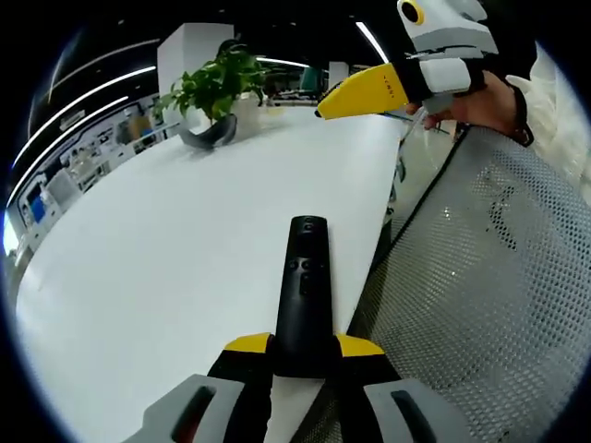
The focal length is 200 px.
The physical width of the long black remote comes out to 3.2 centimetres.
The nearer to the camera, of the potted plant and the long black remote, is the long black remote.
